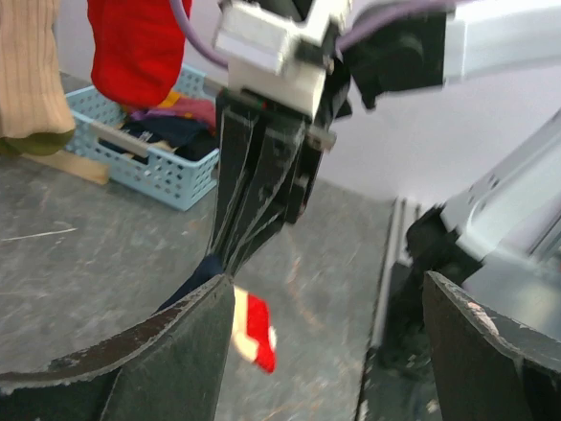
- From the camera's view, is it false that the dangling sock at column 34, row 110 is to the left of the gripper?
- No.
- Coming at the dangling sock at column 34, row 110 from the side nearest the gripper: is that from the left or right in the image?
- Right.
- Turned upside down by a half turn, would the image show the basket at column 172, row 179 in its right half?
- Yes.
